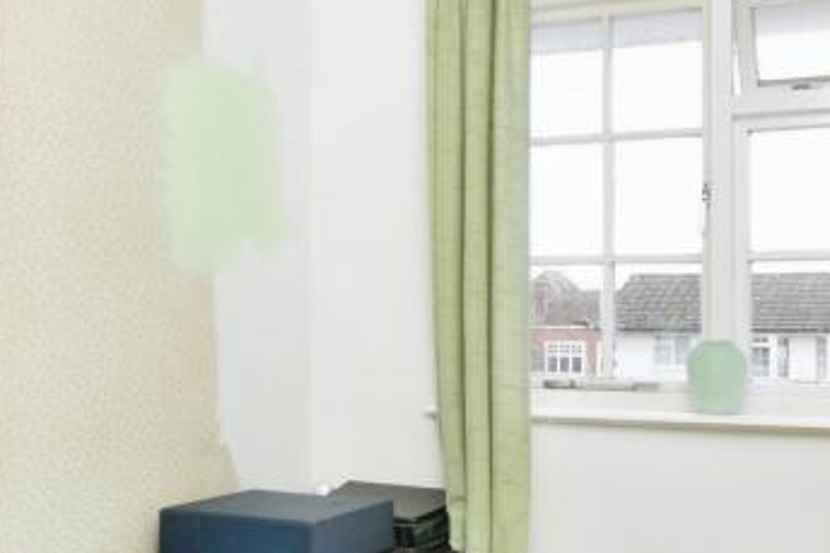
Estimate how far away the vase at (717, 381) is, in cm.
243.0
